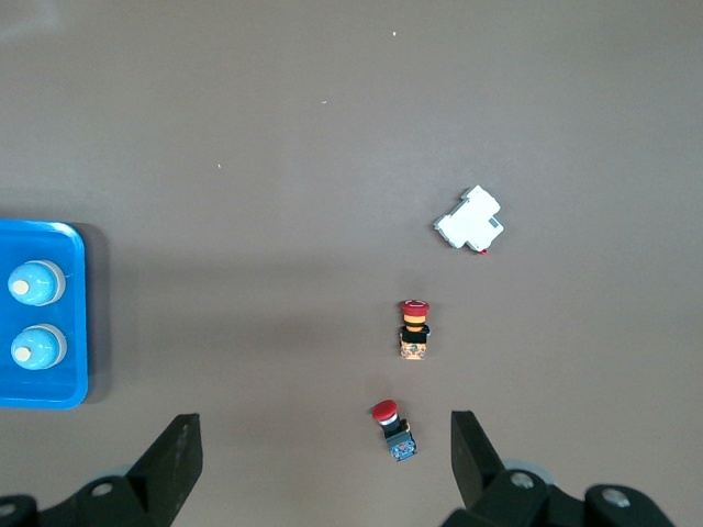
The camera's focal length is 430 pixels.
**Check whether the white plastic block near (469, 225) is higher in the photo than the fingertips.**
Yes

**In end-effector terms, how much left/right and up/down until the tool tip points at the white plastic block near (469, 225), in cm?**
Right 16.5 centimetres; up 6.6 centimetres

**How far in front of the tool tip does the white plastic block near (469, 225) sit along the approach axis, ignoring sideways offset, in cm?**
~39.9 centimetres

